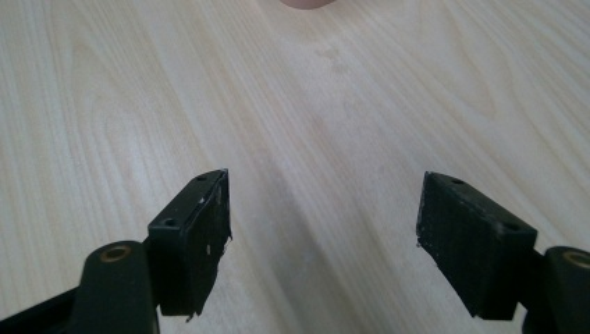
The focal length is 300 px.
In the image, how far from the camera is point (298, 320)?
0.125 meters

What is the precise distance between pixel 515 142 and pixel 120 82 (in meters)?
0.200

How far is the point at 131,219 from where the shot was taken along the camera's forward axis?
13.9 cm

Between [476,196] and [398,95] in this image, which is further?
[398,95]

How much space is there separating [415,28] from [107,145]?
0.559ft

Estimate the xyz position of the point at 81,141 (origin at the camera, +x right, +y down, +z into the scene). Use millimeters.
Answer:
(-107, -13, 151)

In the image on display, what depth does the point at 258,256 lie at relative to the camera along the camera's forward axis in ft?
0.433

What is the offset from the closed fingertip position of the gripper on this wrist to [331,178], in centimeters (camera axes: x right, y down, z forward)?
(0.8, -0.1, 2.8)

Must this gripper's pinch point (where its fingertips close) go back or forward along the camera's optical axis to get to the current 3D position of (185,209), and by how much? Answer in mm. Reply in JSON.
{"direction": "back", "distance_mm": 39}

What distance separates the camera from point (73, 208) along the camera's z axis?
0.142 m

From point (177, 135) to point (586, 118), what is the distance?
0.647 feet

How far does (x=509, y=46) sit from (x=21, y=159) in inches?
10.04

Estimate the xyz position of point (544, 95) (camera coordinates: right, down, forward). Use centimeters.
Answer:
(12.3, -3.5, 14.7)

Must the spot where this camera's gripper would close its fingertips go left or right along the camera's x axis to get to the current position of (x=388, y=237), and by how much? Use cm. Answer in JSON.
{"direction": "right", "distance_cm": 3.3}

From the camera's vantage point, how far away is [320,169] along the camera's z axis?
0.142m

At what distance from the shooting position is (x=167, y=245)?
0.216 ft

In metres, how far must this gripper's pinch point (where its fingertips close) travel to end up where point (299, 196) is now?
0.028

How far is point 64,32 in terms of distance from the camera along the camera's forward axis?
0.562 ft

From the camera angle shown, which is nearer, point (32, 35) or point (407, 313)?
point (407, 313)

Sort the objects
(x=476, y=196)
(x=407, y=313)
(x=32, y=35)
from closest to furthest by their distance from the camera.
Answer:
(x=476, y=196) → (x=407, y=313) → (x=32, y=35)

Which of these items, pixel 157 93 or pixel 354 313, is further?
pixel 157 93

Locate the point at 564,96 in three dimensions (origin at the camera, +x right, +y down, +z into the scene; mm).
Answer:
(132, -34, 147)

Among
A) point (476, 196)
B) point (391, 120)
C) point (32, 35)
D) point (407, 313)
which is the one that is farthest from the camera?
point (32, 35)

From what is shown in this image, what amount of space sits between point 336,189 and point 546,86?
117mm

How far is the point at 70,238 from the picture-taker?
138 mm

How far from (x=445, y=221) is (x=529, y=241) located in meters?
0.021

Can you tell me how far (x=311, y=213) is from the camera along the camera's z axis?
0.136 meters
